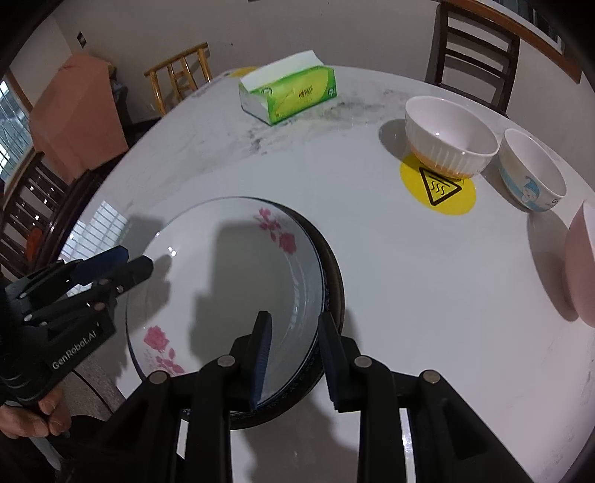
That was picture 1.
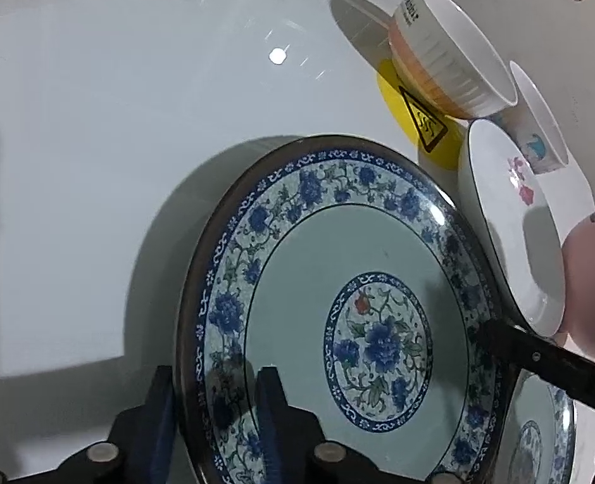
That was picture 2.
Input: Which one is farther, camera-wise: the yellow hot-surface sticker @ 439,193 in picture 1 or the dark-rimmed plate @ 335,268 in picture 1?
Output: the yellow hot-surface sticker
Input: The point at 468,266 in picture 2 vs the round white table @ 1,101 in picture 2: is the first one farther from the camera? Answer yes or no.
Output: yes
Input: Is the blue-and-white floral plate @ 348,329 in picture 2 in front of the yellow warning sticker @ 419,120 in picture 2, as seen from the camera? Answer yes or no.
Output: yes
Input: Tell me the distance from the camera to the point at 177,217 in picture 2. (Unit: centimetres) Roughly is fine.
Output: ~14 cm
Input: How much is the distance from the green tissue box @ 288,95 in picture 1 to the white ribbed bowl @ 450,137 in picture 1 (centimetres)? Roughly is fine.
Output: ~23 cm
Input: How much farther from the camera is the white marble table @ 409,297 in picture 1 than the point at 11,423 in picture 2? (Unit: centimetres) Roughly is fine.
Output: 8 cm
